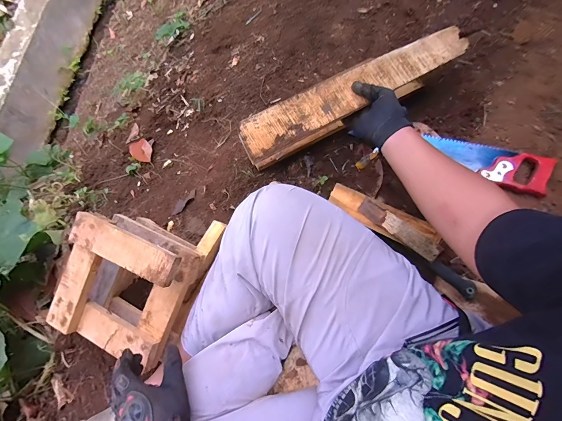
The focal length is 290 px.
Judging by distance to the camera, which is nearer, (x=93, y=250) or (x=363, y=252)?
(x=363, y=252)

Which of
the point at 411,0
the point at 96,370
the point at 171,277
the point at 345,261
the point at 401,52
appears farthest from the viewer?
the point at 411,0

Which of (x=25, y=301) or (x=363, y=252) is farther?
(x=25, y=301)

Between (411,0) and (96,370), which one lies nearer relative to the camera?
(96,370)

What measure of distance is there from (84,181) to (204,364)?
839 millimetres

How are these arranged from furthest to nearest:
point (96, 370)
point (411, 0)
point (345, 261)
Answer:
point (411, 0)
point (96, 370)
point (345, 261)

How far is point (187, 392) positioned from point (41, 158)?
1.57m

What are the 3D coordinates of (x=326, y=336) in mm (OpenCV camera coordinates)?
(73, 202, 464)

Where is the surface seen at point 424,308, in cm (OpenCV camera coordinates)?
(22.2, 15.2, 44.8)

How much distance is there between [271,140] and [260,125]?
0.126ft

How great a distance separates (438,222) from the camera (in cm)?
46.7

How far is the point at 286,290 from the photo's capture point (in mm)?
471

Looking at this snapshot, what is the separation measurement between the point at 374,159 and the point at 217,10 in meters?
0.86

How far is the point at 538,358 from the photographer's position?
0.21 m

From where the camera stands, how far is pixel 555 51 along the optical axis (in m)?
0.66

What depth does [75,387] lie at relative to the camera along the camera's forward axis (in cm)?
69.8

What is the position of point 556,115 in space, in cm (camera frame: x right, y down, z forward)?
(60.6, -20.9, 63.8)

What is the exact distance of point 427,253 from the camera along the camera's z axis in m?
0.57

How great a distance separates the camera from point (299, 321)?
487 mm

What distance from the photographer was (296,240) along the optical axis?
0.45 meters

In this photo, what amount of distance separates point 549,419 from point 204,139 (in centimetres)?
86.1

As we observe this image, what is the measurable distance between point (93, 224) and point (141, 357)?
0.869 ft

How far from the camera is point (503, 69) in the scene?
0.69m
